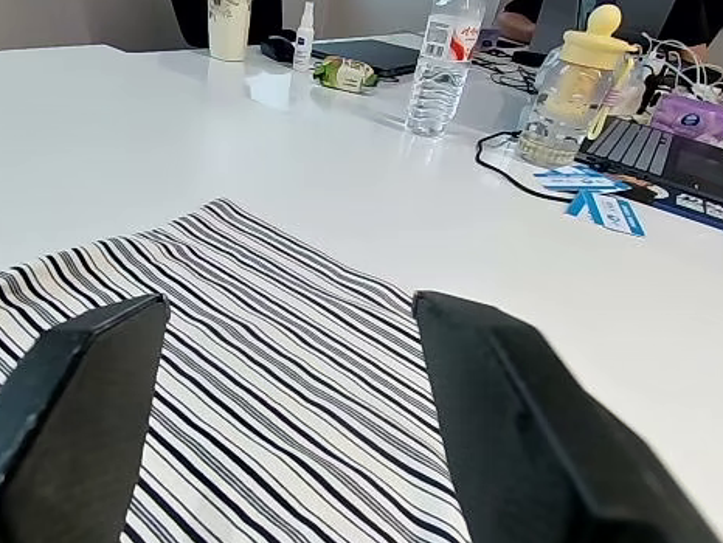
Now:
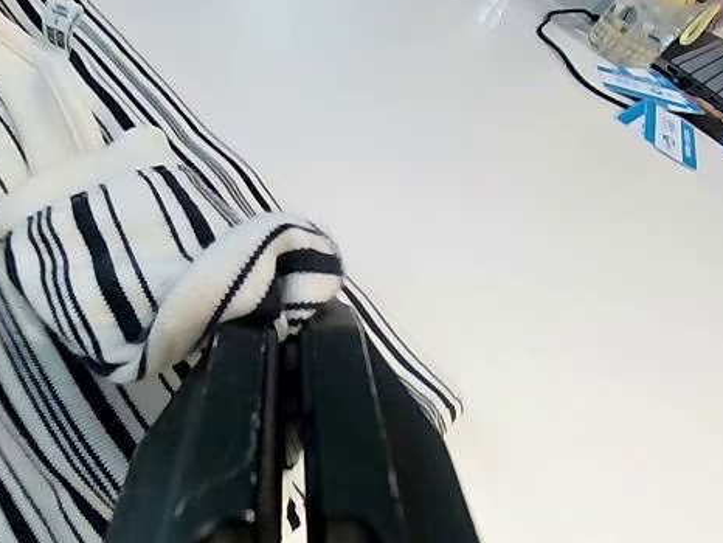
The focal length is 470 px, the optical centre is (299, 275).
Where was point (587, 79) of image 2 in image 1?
[529, 187]
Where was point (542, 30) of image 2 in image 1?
[479, 158]
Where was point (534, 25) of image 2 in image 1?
[472, 156]
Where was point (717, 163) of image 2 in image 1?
[659, 225]
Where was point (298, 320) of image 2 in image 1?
moved
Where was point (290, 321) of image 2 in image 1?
moved
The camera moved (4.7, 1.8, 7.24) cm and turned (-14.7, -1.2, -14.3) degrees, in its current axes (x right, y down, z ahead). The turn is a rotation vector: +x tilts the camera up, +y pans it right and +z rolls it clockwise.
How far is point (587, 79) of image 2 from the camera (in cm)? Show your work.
Same point in image 1: (529, 187)
Lens distortion: small
With the camera's turn undone = (529, 187) rotated by (14.7, 1.2, 14.3) degrees = (589, 121)
Disparity in y = 121 - 79 = 42 px
Pixels from centre = 121 - 275 = -154 px
Depth = (focal length * move down - pixels from centre * move ahead) / disparity = (470 * 1.8 - (-154) * 7.24) / 42 = (846 - (-1114.96)) / 42 = 1960.96 / 42 = 46.7 cm
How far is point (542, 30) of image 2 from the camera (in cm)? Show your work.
Same point in image 1: (479, 158)
Lens distortion: small
With the camera's turn undone = (479, 158) rotated by (14.7, 1.2, 14.3) degrees = (549, 75)
Disparity in y = 75 - 30 = 45 px
Pixels from centre = 75 - 275 = -200 px
Depth = (focal length * move down - pixels from centre * move ahead) / disparity = (470 * 1.8 - (-200) * 7.24) / 45 = (846 - (-1448)) / 45 = 2294 / 45 = 51.0 cm
